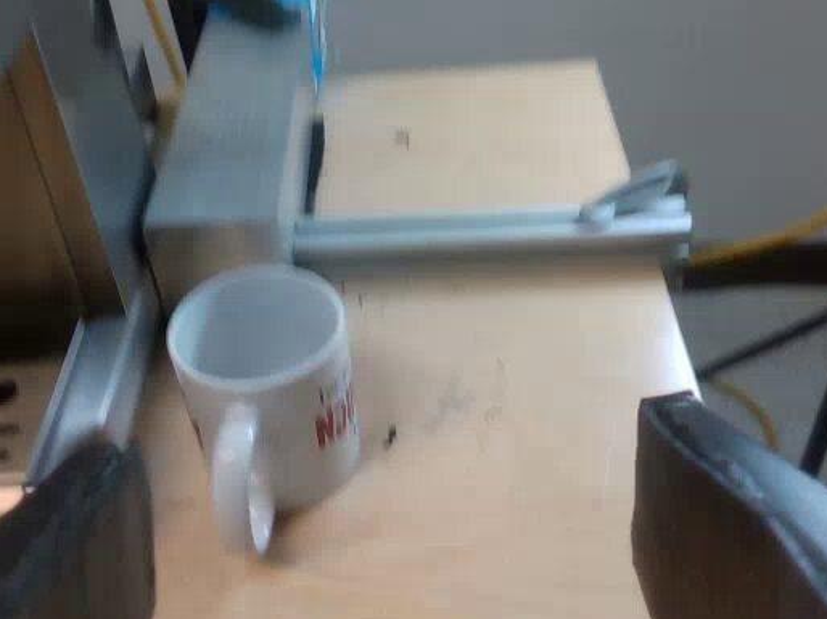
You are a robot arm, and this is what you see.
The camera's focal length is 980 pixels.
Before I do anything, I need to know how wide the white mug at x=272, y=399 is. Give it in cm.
Approximately 7.5 centimetres.
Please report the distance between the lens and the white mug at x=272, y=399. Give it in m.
Approximately 0.426 metres.
